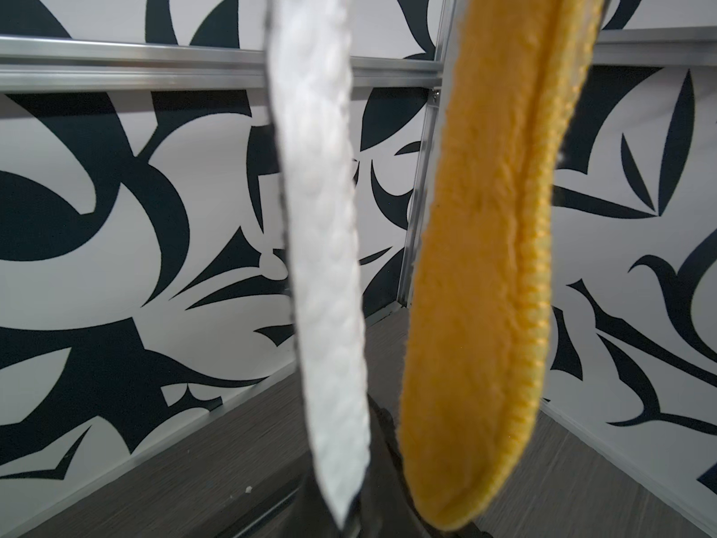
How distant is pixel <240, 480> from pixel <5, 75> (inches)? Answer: 16.1 in
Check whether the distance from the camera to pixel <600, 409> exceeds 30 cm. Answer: Yes
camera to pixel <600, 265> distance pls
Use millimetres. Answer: 424 mm
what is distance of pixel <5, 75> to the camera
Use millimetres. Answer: 177 mm
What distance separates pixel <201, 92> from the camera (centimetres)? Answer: 28.1 cm
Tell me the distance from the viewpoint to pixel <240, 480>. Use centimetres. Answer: 36.2 cm
